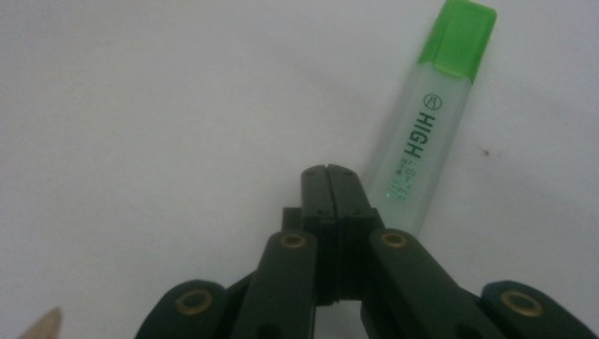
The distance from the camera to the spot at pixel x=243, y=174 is 12.9 centimetres.
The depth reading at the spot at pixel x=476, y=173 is 12.9 centimetres.
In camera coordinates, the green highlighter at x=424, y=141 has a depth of 13.1 centimetres.
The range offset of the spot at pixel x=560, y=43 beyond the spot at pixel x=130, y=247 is 2.7 centimetres.
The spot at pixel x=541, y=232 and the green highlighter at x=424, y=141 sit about 5.8 centimetres from each other.
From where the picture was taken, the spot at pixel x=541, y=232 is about 12.2 centimetres away.
